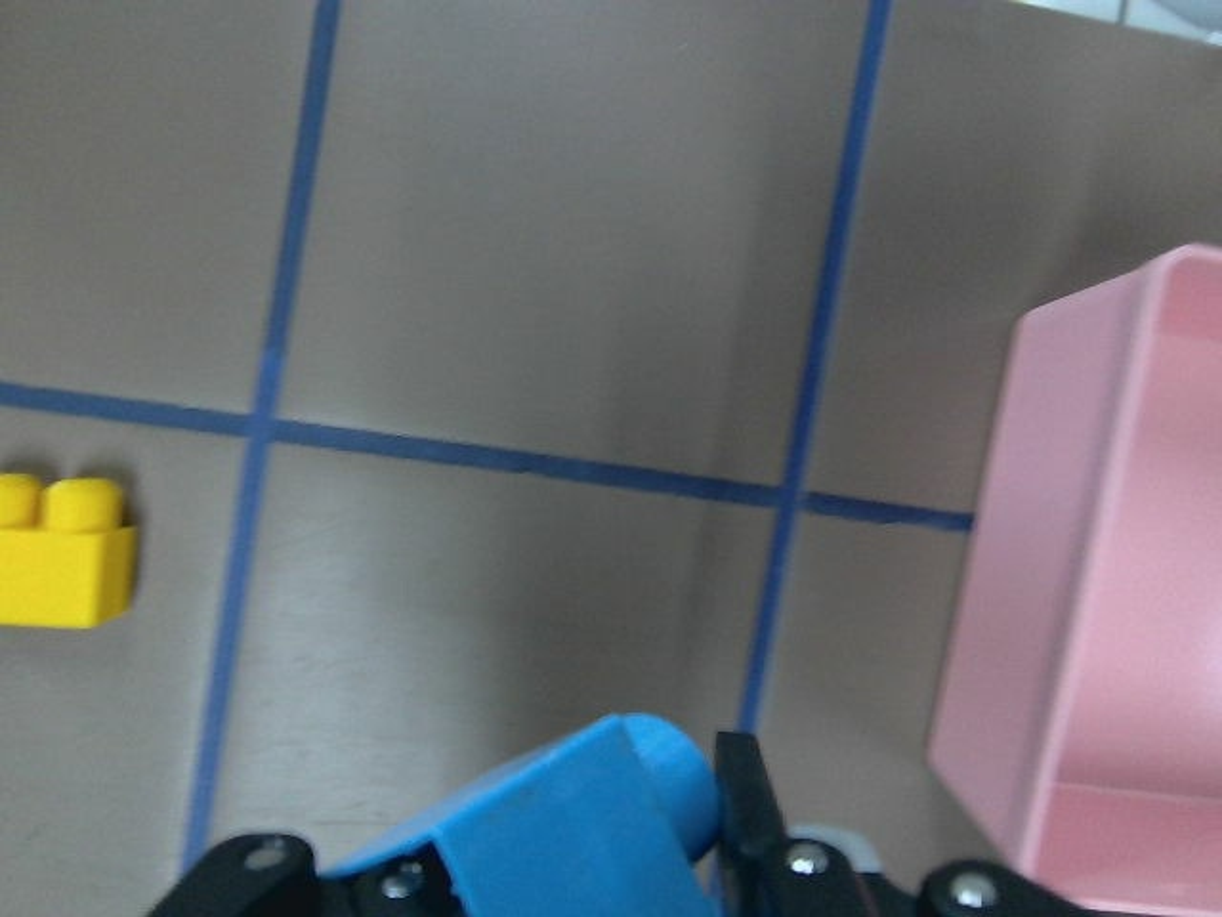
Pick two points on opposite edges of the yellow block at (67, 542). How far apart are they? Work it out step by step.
Actual size ~ 5.9 cm
Edge pixels: (67, 480), (67, 627)
Apparent size = 627 - 480 = 147 px
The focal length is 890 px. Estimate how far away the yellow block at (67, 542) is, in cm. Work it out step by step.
Depth = focal length * actual size / apparent size = 890 * 5.9 / 147 = 35.7 cm
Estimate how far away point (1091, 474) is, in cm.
33.0
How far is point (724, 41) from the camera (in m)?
0.397
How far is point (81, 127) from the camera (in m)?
0.372
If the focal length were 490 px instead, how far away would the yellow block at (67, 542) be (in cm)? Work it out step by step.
Depth = focal length * actual size / apparent size = 490 * 5.9 / 147 = 19.7 cm
